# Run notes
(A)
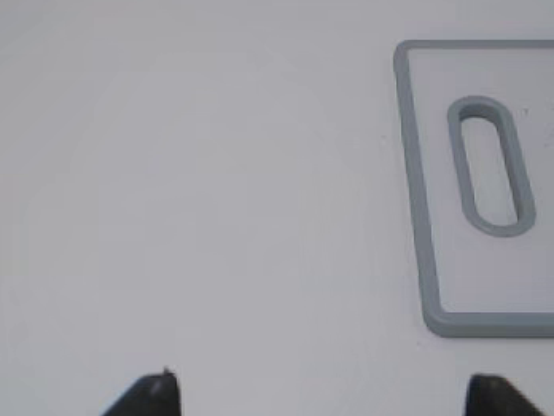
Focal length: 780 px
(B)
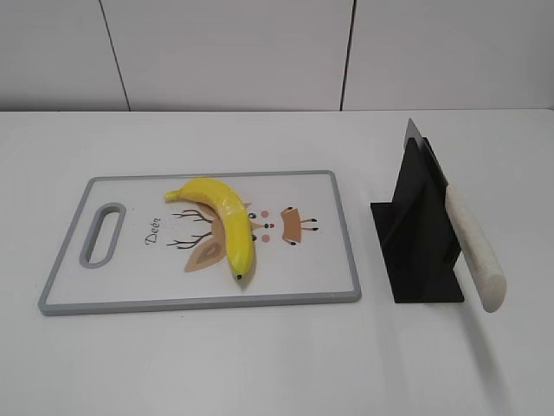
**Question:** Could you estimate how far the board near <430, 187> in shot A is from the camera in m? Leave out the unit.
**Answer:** 0.444

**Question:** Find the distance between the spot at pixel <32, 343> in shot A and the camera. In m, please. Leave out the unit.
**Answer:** 0.385

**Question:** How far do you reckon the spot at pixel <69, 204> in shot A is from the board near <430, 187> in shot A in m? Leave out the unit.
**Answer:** 0.205

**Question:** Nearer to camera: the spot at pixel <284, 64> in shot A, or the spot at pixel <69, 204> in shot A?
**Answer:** spot at pixel <69, 204> in shot A

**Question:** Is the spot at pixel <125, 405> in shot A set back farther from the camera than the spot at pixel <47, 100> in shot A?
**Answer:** nope

